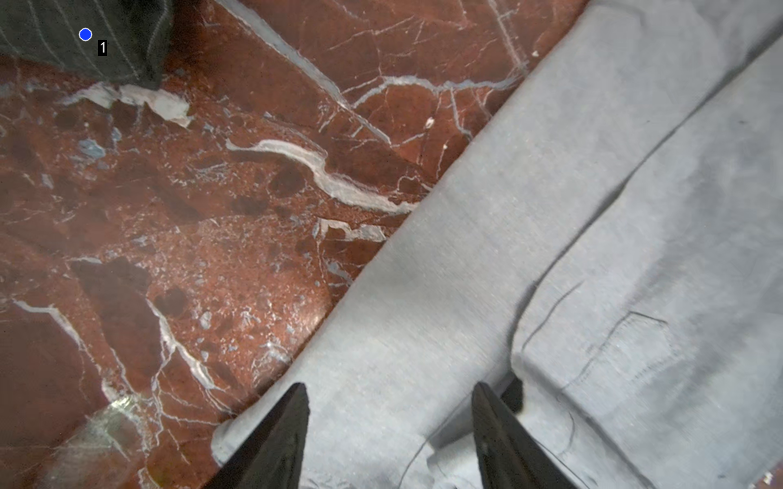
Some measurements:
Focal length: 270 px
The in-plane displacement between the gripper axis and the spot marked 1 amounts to 10.1 cm to the left and 10.5 cm up.
